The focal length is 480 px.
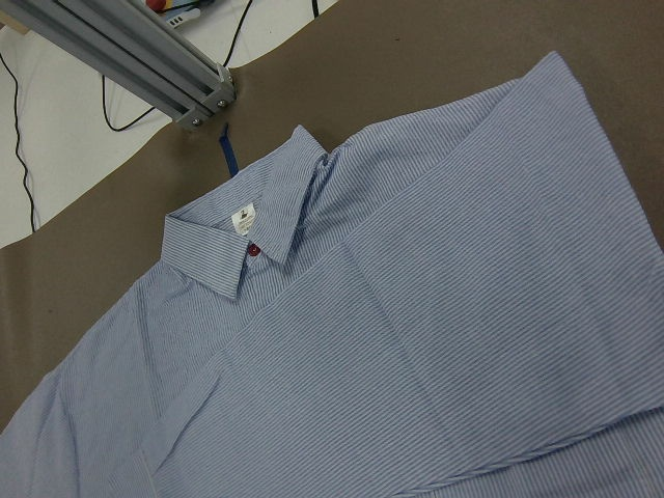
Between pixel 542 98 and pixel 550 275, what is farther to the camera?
pixel 542 98

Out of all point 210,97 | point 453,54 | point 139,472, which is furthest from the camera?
point 210,97

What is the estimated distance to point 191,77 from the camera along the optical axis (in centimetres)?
43.5

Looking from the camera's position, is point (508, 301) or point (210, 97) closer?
point (508, 301)

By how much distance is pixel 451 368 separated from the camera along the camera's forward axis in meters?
0.31

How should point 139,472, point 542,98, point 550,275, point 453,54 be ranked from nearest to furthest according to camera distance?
point 550,275
point 542,98
point 453,54
point 139,472

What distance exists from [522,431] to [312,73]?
335mm

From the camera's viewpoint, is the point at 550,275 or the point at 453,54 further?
the point at 453,54

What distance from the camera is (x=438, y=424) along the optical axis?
0.990ft

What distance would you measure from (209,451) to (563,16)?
1.388ft

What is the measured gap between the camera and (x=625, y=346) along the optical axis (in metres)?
0.27

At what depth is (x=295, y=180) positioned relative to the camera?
39.6 cm

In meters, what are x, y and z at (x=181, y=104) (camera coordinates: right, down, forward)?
(-0.144, -0.136, 0.454)

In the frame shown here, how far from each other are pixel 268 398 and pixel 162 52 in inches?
11.77

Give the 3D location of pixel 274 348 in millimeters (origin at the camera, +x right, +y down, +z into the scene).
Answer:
(-47, 80, 379)

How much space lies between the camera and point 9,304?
0.58m

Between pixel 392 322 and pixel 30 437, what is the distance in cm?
41.5

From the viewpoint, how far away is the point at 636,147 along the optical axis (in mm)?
294

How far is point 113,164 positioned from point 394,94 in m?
0.51

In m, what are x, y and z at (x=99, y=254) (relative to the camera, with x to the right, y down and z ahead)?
(-0.254, 0.008, 0.520)

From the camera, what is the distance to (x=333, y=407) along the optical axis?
0.34 m

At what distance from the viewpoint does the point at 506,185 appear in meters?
0.32

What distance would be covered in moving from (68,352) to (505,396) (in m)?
0.44
